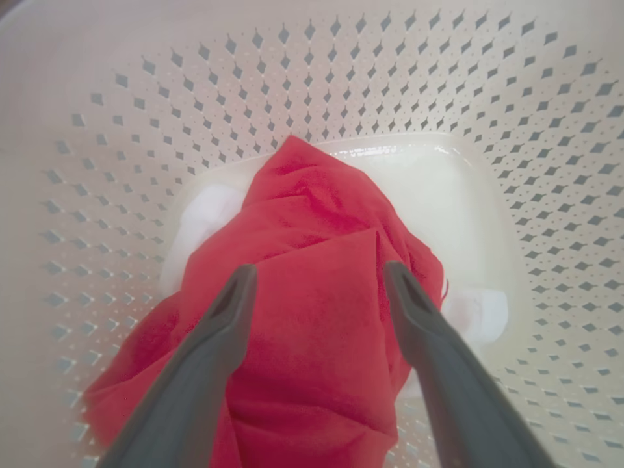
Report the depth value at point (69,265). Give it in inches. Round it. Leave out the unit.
7

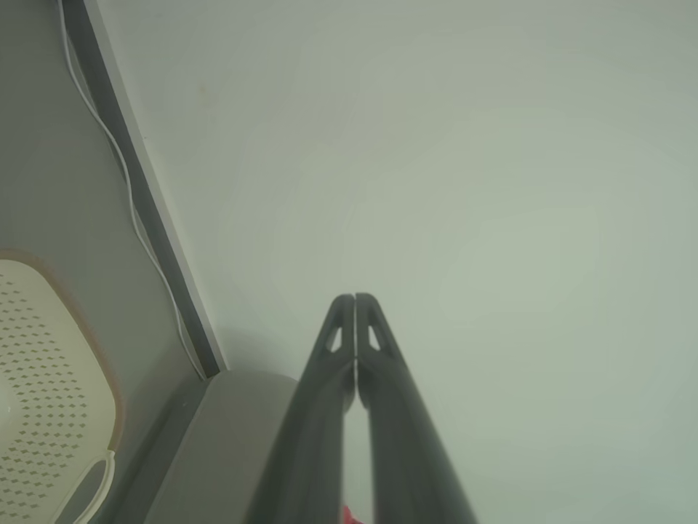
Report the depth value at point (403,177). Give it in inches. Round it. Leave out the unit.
28

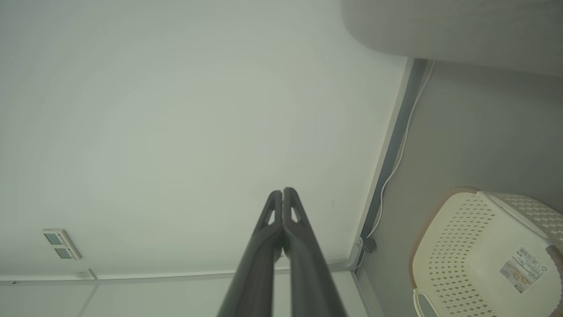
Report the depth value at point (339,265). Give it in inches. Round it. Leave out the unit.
43

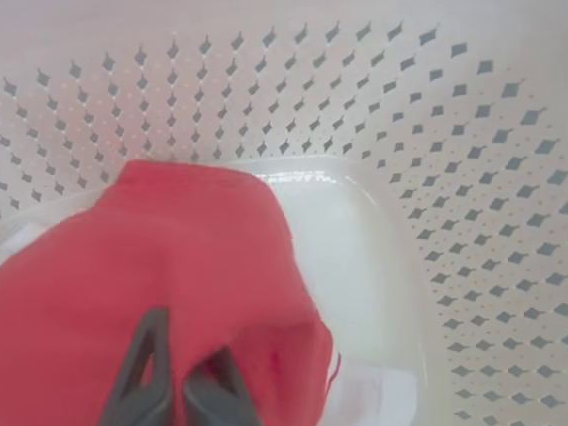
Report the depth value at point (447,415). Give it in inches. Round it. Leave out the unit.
9

